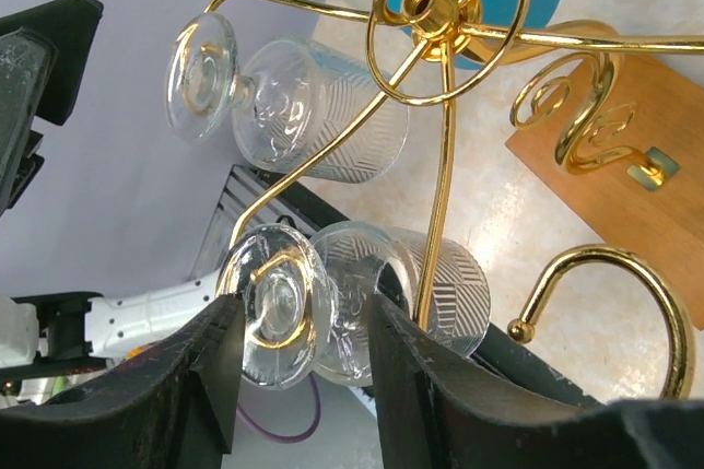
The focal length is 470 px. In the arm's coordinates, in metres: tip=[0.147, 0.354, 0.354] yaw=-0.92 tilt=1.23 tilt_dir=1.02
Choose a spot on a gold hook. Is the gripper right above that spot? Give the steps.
Gold hook: pixel (683, 348)
Where the gripper would land: (336, 304)
Gap right in the image ≈ 0.093 m
Gap up in the image ≈ -0.013 m
Image right, in the arm's axes = (cos(yaw), sin(yaw)) = (cos(-0.92), sin(-0.92)) = (0.606, -0.796)
Image up, in the arm's axes = (-sin(yaw), cos(yaw)) = (0.796, 0.606)
Move = gap right · image right + gap up · image up = 0.093 · (0.606, -0.796) + (-0.013) · (0.796, 0.606) = (0.046, -0.082) m
Target = tip + move = (0.147, 0.354) + (0.046, -0.082) = (0.193, 0.272) m
Distance to move = √(0.046² + (-0.082)²) = 0.094 m
Lined up (within 0.02 m)? 0.094 ≥ 0.02, so no
